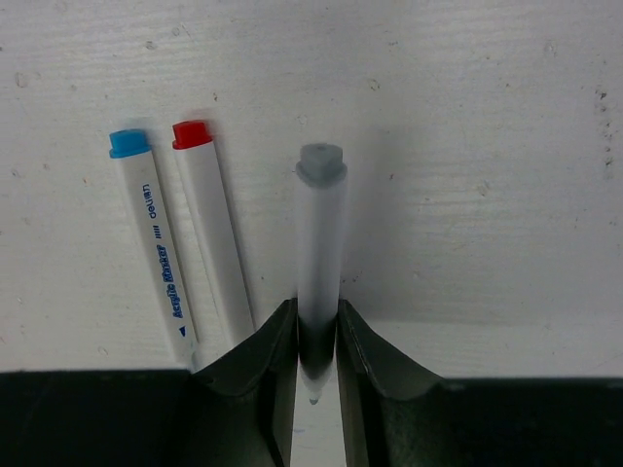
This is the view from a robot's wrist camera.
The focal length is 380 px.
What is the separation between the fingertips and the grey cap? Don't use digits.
two inches
